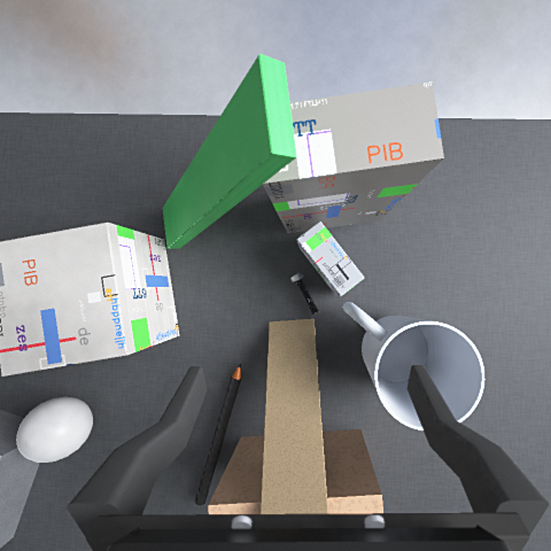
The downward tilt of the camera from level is 82 degrees.
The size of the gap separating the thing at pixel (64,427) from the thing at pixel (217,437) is 4.7 in.
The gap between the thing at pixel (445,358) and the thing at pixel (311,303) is 1.3 in.
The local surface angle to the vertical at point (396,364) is 90 degrees.
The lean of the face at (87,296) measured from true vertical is 90 degrees.
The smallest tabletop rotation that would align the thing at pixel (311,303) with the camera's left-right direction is 63 degrees.
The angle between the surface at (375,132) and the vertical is 90 degrees.
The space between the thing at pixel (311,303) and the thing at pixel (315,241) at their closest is 0.5 in.
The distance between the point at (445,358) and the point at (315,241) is 6.3 in.
